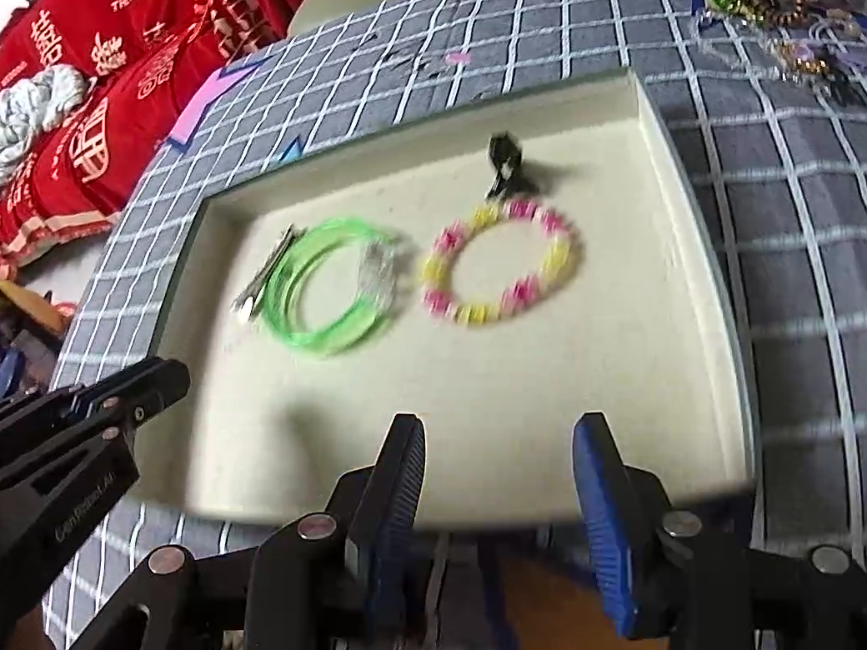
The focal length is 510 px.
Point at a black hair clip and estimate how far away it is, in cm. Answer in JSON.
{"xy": [507, 155], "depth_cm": 24.4}
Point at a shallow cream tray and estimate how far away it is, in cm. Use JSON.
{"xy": [636, 339], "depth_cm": 20.3}
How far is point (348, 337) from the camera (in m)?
0.243
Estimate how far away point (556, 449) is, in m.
0.190
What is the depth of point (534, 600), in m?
0.163
